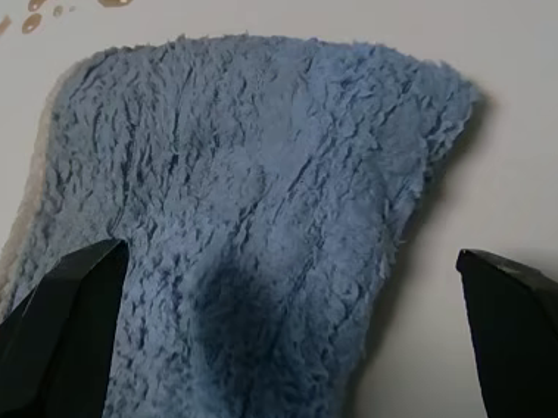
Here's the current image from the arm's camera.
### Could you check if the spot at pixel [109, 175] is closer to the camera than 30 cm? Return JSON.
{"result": true}

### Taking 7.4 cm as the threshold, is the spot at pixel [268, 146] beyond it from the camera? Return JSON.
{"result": true}

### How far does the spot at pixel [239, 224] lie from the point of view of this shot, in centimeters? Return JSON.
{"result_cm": 14.8}

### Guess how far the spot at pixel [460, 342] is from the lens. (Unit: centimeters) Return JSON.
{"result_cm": 14.4}

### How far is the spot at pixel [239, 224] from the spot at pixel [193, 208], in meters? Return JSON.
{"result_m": 0.015}

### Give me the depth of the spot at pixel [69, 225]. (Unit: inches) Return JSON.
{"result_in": 6.5}

